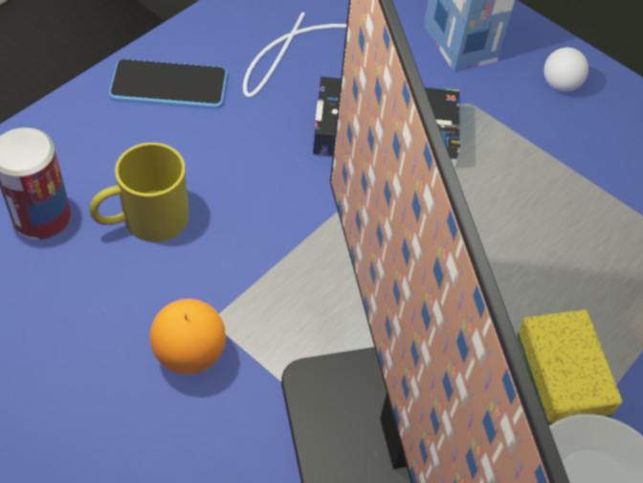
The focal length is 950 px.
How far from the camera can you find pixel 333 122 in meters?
1.150

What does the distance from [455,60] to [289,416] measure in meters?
0.552

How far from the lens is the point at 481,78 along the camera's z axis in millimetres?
1268

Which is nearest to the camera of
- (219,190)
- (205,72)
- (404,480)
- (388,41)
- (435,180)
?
(435,180)

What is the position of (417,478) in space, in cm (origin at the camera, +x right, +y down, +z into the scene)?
(8.0, 19.7, 79.1)

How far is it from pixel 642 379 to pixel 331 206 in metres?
0.399

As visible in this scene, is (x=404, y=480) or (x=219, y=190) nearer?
(x=404, y=480)

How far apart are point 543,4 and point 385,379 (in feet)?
6.380

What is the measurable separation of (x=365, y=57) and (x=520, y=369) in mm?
338

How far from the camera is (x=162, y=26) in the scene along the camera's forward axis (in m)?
1.288

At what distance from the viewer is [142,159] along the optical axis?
1.071 m

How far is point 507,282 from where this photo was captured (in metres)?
1.079

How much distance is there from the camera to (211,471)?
932mm

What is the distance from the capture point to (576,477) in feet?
3.096

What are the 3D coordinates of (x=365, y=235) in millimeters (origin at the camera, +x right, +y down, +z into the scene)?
(40, -6, 861)

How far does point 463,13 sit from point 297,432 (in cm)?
57.7

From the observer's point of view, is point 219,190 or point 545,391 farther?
point 219,190

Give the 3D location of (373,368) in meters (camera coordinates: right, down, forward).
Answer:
(0.055, 0.133, 0.994)

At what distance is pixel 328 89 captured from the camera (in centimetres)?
118.1

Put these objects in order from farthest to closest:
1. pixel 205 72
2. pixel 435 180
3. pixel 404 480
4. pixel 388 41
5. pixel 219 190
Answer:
pixel 205 72 → pixel 219 190 → pixel 404 480 → pixel 388 41 → pixel 435 180

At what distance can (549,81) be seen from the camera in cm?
124.2

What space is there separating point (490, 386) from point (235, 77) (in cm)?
76.4
